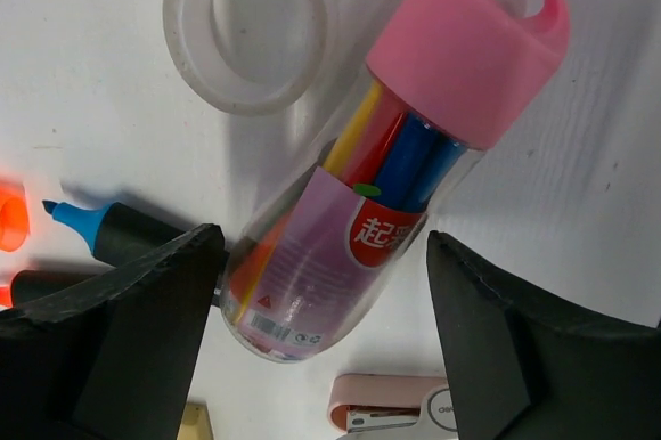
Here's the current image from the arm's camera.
- Estimate how far the orange cap at x=1, y=214 sits to the left or right of the gripper tips. Answer in cm. Round it.
= 14 to the left
- Say whether the marker at x=416, y=137 is left of the gripper. True or false?
= false
- How far forward along the approach axis does the orange cap at x=1, y=214 sit relative to the gripper's fingertips (cm)? Round it.
= 3
